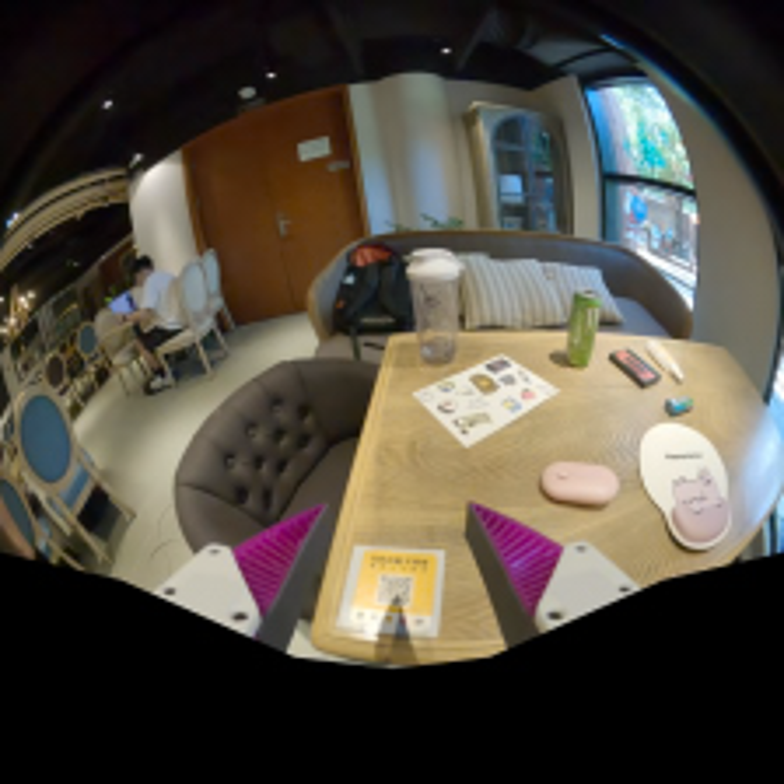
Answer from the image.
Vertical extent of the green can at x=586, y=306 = 6 inches
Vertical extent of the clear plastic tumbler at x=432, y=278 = 8 inches
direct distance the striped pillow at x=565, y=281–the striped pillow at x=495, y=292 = 16 inches
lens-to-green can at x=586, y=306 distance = 18 inches
